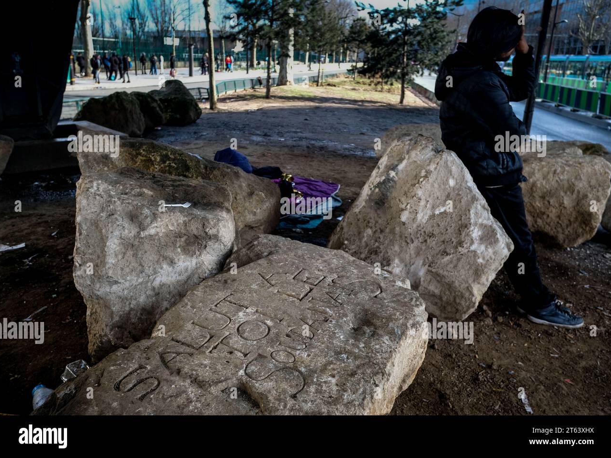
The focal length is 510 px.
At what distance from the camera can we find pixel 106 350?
3.27 meters

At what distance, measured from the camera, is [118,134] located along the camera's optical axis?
7926 mm

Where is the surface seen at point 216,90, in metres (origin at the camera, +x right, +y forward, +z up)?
(-3.86, 22.04, 6.01)

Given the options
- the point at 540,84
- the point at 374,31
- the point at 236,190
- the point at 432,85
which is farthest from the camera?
the point at 432,85

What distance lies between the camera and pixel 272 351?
262 cm

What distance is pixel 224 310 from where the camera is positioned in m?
2.97

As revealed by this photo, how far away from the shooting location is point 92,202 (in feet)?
11.4

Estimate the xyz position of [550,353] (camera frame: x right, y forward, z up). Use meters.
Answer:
(1.89, 3.92, -0.96)

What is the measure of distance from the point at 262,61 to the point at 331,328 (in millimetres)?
57591

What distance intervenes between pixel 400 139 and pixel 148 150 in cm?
271

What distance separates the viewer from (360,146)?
40.0ft

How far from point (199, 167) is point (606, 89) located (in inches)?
814

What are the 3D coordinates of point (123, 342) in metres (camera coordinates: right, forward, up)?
(-1.17, 3.26, -0.73)

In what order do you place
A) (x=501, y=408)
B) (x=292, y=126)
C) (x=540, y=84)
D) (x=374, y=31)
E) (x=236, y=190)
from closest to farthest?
(x=501, y=408) → (x=236, y=190) → (x=292, y=126) → (x=374, y=31) → (x=540, y=84)

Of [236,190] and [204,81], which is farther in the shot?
[204,81]

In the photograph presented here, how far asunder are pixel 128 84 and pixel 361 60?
12.6 meters

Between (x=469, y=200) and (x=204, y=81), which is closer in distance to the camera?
(x=469, y=200)

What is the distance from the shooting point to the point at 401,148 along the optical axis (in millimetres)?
4233

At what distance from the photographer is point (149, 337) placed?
301 cm

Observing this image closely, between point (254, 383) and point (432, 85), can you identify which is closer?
point (254, 383)

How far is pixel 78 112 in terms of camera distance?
12.1 metres

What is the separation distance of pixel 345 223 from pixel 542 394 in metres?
1.97

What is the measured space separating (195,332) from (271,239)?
127cm
